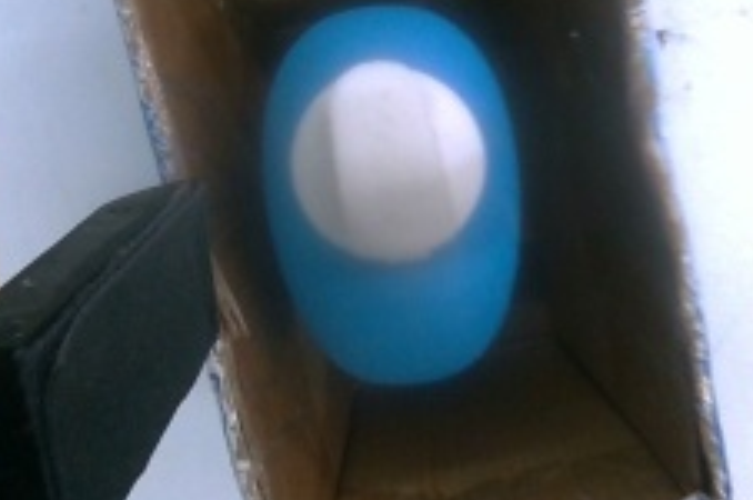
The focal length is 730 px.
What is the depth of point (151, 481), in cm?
31.3
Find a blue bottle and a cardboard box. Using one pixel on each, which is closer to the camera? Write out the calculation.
Blue bottle: at (398, 185), depth ≈ 11.9 cm
Cardboard box: at (608, 265), depth ≈ 19.5 cm
Depths: 11.9 < 19.5
Closer: blue bottle
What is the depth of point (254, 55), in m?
0.242
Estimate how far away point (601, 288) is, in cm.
20.7
